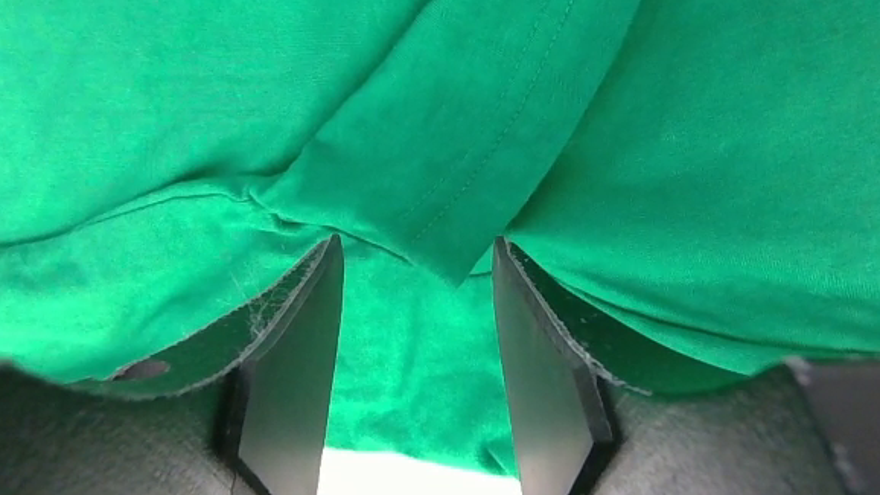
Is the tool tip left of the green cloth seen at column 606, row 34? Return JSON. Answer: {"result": true}
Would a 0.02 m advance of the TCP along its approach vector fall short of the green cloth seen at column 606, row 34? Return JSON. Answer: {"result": true}
